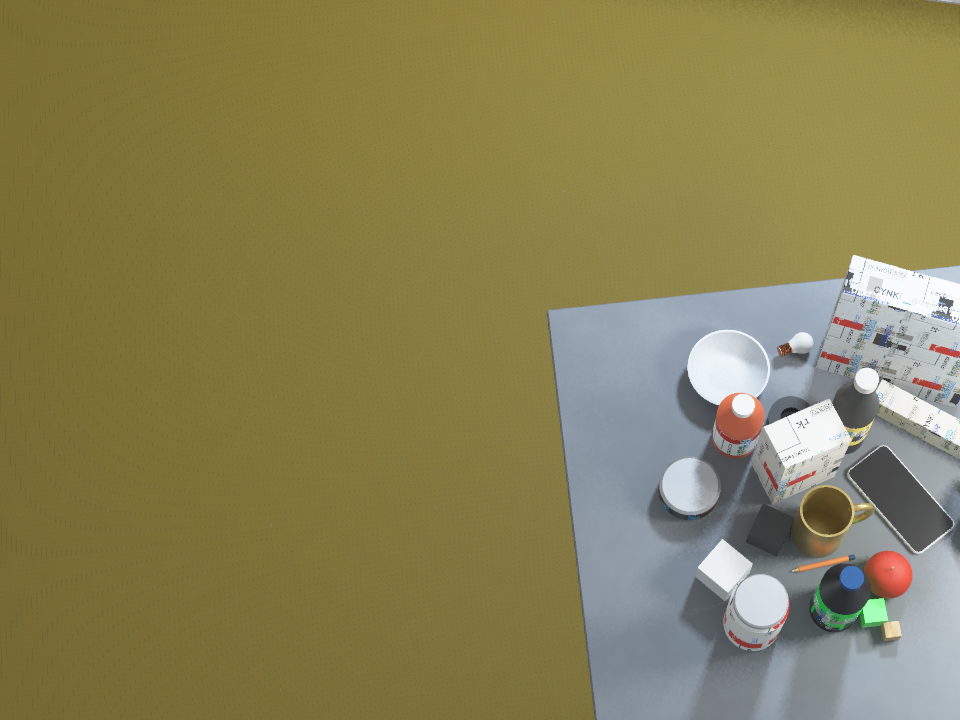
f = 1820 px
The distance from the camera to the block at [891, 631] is 8.0 ft.
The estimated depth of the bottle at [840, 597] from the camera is 7.7 ft.
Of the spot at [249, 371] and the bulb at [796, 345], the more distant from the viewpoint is the spot at [249, 371].
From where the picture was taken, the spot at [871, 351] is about 8.2 ft away.
